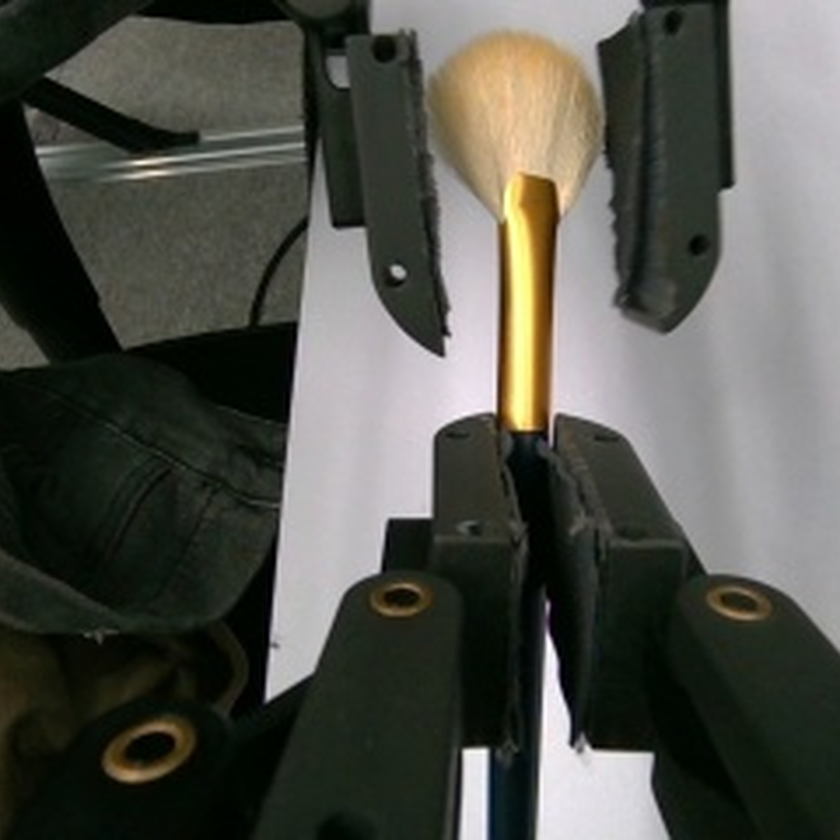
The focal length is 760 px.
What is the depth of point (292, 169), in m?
1.083
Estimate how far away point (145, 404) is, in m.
0.354
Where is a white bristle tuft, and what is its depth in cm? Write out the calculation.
Location: (512, 96)
Opposite edges: (437, 127), (601, 118)
Apparent span = √((601 − 437)² + (127 − 118)²) = 164 px
True span ≈ 1.9 cm
Depth = focal length × true span ÷ apparent span = 760 × 1.9 ÷ 164 = 8.8 cm
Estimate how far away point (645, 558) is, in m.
0.071
